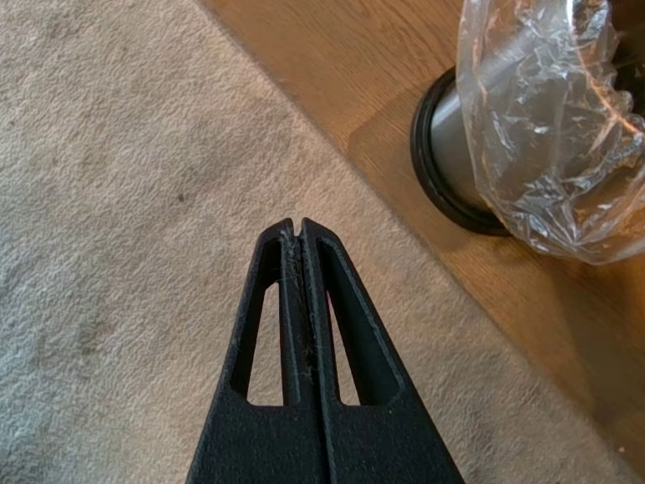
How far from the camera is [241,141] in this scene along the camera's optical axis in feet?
2.248

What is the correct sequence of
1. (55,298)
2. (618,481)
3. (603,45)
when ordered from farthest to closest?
(618,481), (55,298), (603,45)

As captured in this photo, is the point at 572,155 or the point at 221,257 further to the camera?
the point at 221,257

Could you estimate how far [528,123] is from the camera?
446mm

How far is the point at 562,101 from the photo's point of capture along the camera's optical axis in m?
0.421

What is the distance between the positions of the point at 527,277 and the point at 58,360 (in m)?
0.586

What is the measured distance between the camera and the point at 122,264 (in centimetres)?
63.7

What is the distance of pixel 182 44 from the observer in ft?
2.269

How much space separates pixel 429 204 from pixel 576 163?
29.1 centimetres

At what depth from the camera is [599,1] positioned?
40.2 centimetres

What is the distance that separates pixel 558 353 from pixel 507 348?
6.6cm

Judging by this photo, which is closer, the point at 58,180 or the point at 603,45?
the point at 603,45

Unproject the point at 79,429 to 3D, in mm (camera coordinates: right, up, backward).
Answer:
(-285, -220, -601)

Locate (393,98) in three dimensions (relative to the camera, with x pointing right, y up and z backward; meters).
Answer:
(0.088, 0.183, -0.731)

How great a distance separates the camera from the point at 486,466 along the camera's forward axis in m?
0.677

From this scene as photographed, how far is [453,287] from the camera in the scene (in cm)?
70.5

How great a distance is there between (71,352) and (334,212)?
36.1cm

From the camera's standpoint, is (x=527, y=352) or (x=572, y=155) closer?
(x=572, y=155)

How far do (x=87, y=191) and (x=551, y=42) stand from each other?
50.8 centimetres

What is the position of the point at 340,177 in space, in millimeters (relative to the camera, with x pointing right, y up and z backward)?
(20, 79, -701)

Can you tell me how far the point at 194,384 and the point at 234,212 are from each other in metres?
0.214

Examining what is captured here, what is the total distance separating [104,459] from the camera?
0.601 m

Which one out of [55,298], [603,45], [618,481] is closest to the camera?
[603,45]
